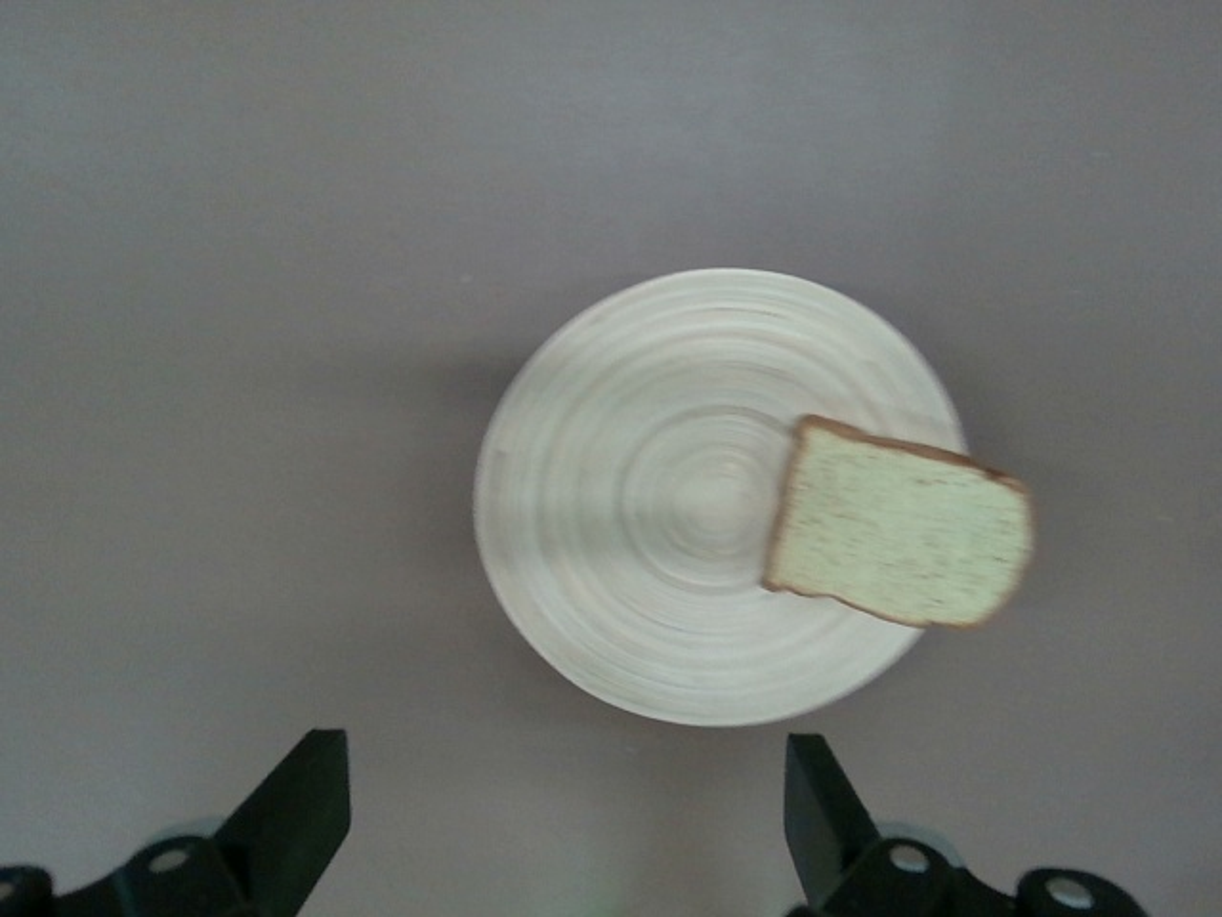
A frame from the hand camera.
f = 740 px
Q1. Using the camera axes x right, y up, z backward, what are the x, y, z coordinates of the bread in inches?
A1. [6.6, -1.5, -17.2]

